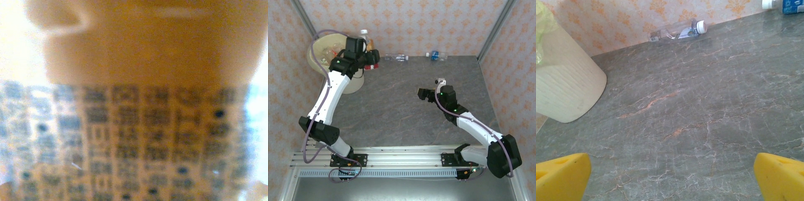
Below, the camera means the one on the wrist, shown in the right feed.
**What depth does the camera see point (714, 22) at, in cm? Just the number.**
47.9

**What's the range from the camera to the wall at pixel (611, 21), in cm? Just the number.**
58.2

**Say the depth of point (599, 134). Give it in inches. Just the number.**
16.4

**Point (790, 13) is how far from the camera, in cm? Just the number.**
35.9

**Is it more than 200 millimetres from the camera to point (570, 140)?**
yes

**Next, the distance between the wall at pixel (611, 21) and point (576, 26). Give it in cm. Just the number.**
18.2

